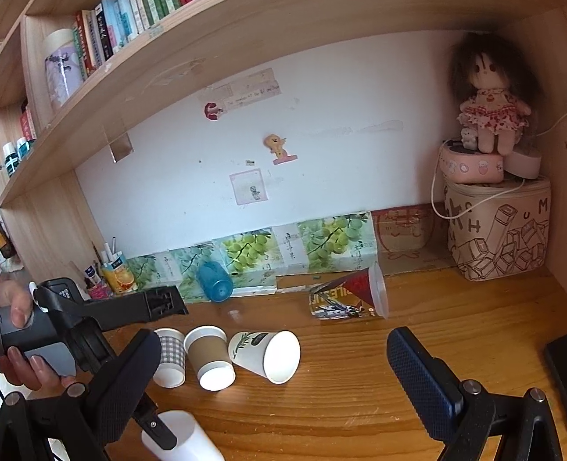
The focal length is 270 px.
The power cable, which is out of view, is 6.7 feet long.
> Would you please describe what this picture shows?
A black gripper is held over a wooden desk with several cups on it, with a shelf of books above and a dark-haired doll in the corner.
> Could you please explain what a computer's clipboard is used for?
It temporarily holds copied or cut content so that it can be pasted elsewhere.
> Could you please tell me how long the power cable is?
The power cable is 6.7 feet long.
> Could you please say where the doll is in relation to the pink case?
On top of it
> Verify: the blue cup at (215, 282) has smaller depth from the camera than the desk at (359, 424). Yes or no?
no
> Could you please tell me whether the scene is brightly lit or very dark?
Brightly lit
